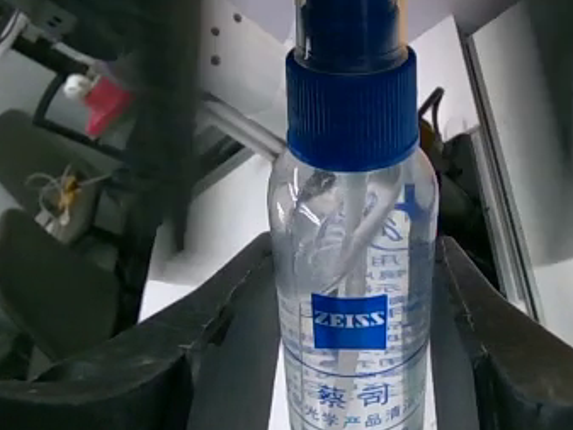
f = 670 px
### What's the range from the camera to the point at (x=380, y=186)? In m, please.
I'd say 0.110 meters.

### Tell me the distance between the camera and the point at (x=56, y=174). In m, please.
About 2.717 meters.

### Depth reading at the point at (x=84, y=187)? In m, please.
That's 2.655 meters.

